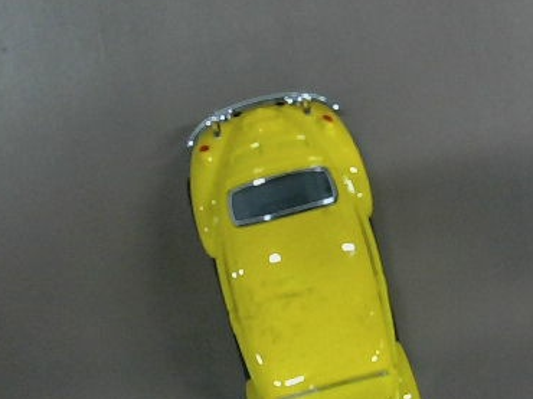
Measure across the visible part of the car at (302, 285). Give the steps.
Actual size ≈ 4.0 cm
Edge pixels: (226, 305), (382, 266)
Size in the image = √((382 − 226)² + (305 − 266)²) = 161 px
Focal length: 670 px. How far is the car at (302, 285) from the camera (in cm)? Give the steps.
Distance = focal length × actual size / size in the image = 670 × 4.0 / 161 = 16.6 cm
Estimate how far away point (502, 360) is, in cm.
19.4
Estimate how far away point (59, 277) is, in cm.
18.5
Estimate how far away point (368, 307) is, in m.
0.163
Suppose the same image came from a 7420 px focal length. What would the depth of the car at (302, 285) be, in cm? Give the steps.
Distance = focal length × actual size / size in the image = 7420 × 4.0 / 161 = 184.3 cm
